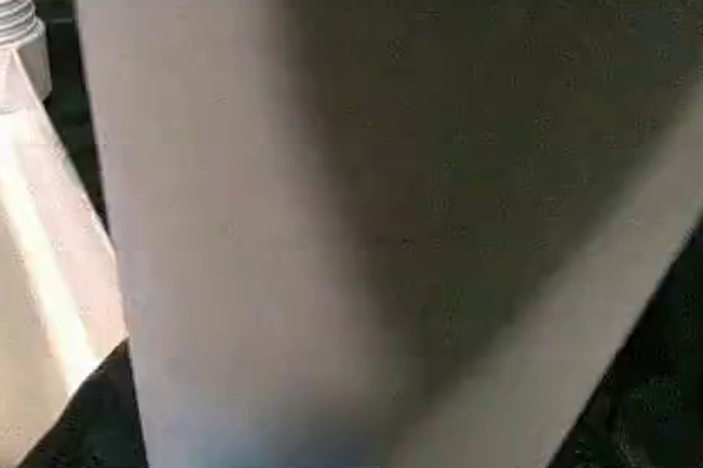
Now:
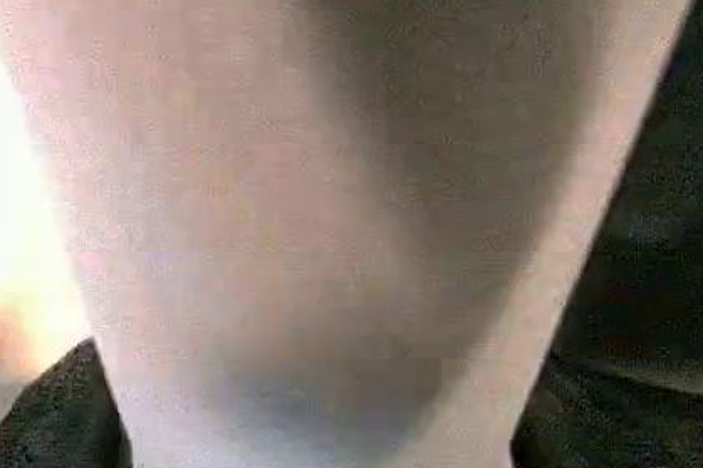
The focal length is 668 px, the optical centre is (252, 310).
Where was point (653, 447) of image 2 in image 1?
on the gripper
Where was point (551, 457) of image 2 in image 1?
on the gripper
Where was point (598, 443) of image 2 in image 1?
on the gripper
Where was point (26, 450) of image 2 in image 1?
on the gripper
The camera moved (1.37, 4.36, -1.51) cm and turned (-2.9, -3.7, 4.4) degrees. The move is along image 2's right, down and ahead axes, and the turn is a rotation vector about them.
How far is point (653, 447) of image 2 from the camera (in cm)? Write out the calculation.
Same point in image 1: it moves with the camera, so can't triangulate
Depth by eye ≈ 7.1 cm
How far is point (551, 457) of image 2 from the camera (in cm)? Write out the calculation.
Same point in image 1: it moves with the camera, so can't triangulate
Depth by eye ≈ 7.5 cm
